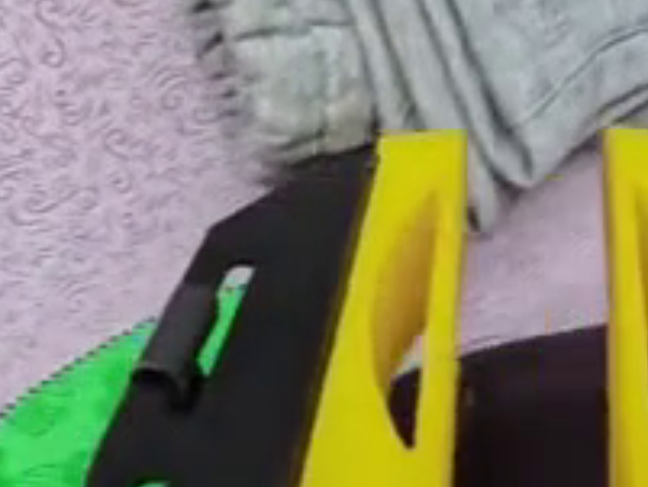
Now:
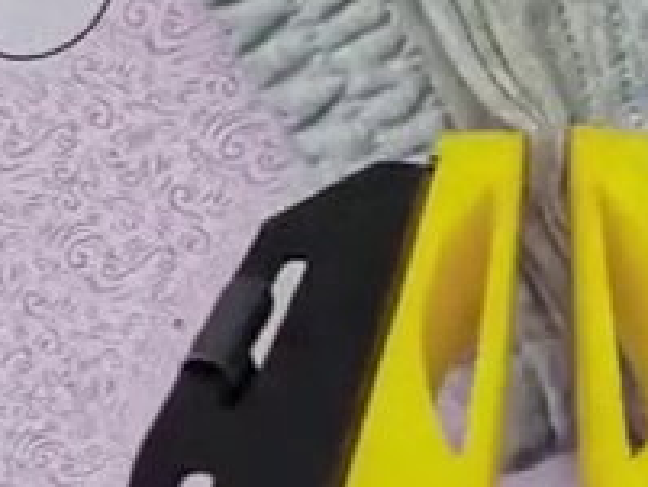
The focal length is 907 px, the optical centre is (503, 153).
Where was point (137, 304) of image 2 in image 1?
out of view
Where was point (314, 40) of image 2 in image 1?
out of view
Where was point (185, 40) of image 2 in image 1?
out of view
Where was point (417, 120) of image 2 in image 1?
out of view
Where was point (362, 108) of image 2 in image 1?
out of view
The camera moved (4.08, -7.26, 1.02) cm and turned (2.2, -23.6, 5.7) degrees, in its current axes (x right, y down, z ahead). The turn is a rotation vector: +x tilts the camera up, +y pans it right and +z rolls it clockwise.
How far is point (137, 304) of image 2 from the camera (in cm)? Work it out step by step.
Same point in image 1: out of view, so can't triangulate
Estimated depth ≈ 25.7 cm
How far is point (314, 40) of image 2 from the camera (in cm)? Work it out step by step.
Same point in image 1: out of view, so can't triangulate
Estimated depth ≈ 20.8 cm
